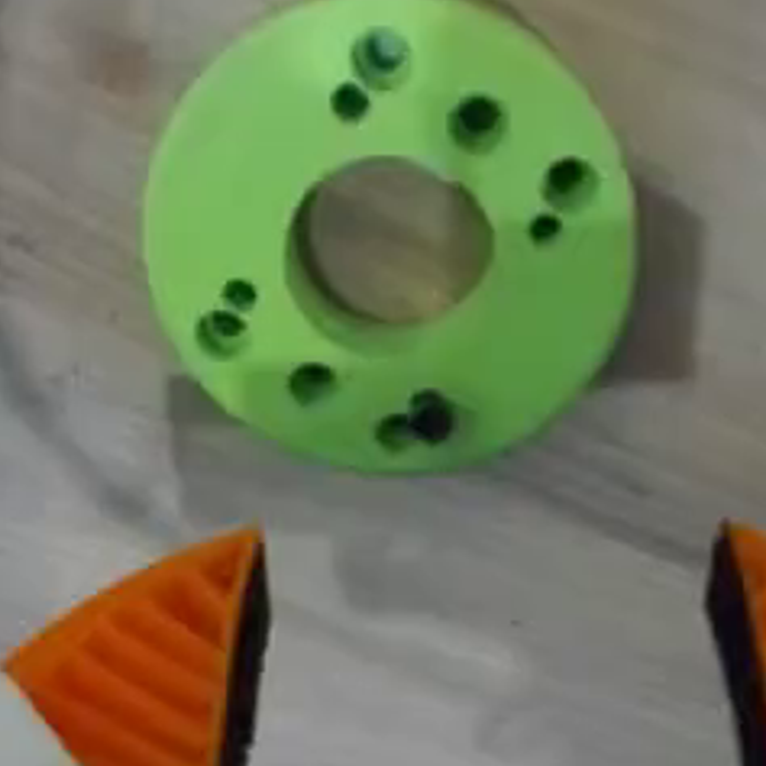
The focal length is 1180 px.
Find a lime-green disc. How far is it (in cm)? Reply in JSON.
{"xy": [237, 208], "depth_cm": 20.5}
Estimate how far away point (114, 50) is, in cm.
21.2
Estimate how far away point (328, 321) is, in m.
0.223
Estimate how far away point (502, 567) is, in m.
0.267
